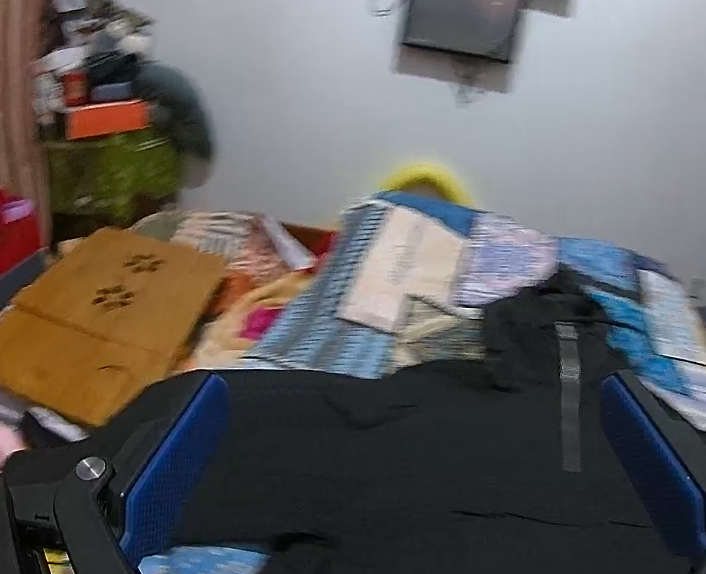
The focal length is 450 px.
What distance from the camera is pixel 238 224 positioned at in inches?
42.68

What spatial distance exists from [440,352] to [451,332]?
0.158ft

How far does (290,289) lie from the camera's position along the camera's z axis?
741mm

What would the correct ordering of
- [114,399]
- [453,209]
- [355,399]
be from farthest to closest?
[453,209] > [114,399] > [355,399]

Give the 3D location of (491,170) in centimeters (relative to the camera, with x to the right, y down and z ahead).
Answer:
(48.5, -41.0, 147.8)

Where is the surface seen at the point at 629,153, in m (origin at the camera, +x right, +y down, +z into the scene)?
(0.988, -0.474, 1.322)

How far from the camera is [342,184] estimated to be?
1.62 m

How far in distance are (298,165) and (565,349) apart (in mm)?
1325

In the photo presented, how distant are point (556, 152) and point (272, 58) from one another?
1.08m

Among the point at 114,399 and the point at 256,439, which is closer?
the point at 256,439

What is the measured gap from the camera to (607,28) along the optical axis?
113.7 cm

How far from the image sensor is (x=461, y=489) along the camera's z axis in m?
0.35

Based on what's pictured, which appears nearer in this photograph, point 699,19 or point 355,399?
point 355,399

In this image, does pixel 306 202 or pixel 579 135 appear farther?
pixel 306 202

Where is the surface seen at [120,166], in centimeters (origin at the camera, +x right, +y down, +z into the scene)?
(-78.4, -37.5, 129.0)

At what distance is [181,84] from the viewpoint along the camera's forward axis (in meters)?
1.38

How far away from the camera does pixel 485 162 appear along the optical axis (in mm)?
1469

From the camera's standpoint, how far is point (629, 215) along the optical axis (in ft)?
4.68

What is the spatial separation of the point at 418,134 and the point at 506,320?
1.07 metres

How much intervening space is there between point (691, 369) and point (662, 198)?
3.561 ft

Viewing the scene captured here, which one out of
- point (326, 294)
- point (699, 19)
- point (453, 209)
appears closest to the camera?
point (326, 294)

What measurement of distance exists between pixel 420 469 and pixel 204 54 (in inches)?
64.77

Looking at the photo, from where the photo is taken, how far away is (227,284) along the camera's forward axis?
3.105ft
